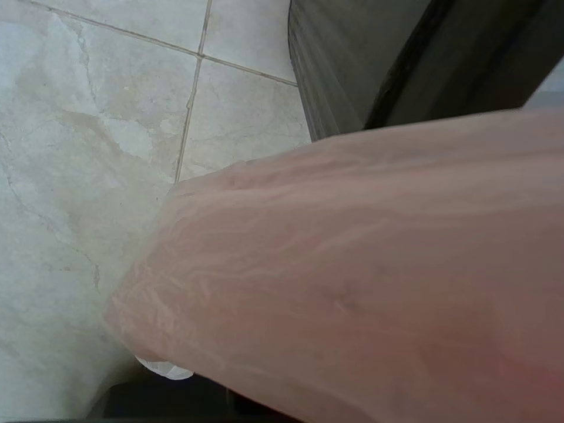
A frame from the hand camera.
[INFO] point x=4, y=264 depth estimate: 41 centimeters
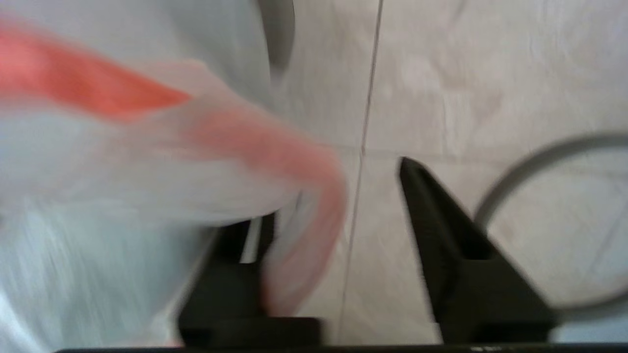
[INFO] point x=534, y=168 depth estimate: 33 centimeters
